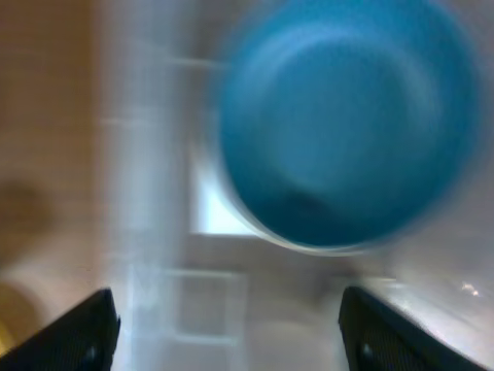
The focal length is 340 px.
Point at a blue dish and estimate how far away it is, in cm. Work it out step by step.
Position in the image: (349, 92)
Endpoints: (219, 124), (479, 124)
Apparent span = 479 - 219 = 260 px
Actual span ~ 21.6 cm
Depth = focal length * actual span / apparent span = 340 * 21.6 / 260 = 28.2 cm
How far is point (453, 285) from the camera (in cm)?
34.9
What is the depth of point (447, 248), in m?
0.344
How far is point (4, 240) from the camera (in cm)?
34.6
